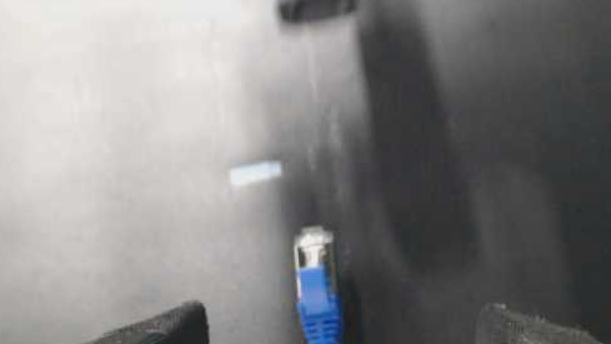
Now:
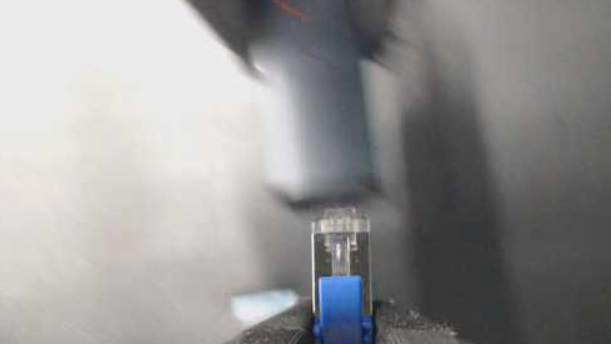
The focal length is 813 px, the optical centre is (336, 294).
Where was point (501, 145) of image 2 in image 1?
[467, 27]
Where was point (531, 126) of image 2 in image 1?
[492, 11]
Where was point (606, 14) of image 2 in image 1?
out of view
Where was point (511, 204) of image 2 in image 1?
[476, 72]
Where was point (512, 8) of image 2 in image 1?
out of view
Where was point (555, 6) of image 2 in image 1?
out of view
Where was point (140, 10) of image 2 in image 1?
out of view
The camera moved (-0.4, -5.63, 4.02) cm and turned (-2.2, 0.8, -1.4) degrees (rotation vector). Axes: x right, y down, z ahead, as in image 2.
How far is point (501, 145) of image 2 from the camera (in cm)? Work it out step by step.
Same point in image 1: (467, 27)
Lens distortion: small
Corrected for the turn = (467, 27) rotated by (2.2, -0.8, 1.4) degrees = (464, -4)
Disparity in y = -4 - 145 = -149 px
Pixels from centre = -4 - 294 = -298 px
Depth = (focal length × move down - pixels from centre × move ahead) / disparity = (813 × (-5.63) - (-298) × 4.02) / (-149) = (-4577.19 - (-1197.96)) / (-149) = -3379.23 / (-149) = 22.7 cm
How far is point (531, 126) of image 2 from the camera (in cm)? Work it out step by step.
Same point in image 1: (492, 11)
Lens distortion: small
Corrected for the turn = (492, 11) rotated by (2.2, -0.8, 1.4) degrees = (490, -20)
Disparity in y = -20 - 126 = -146 px
Pixels from centre = -20 - 294 = -314 px
Depth = (focal length × move down - pixels from centre × move ahead) / disparity = (813 × (-5.63) - (-314) × 4.02) / (-146) = (-4577.19 - (-1262.28)) / (-146) = -3314.91 / (-146) = 22.7 cm
